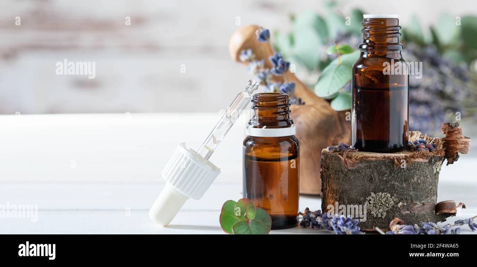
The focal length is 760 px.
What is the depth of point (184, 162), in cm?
32.4
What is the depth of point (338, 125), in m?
0.38
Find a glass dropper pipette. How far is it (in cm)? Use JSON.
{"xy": [227, 120], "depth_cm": 34.6}
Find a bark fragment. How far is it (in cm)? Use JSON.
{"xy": [454, 141], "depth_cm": 32.3}
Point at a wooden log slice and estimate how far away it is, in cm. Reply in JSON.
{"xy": [382, 185], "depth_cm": 31.1}
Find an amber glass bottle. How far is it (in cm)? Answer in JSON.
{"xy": [272, 159], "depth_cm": 32.2}
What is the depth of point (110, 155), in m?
0.49
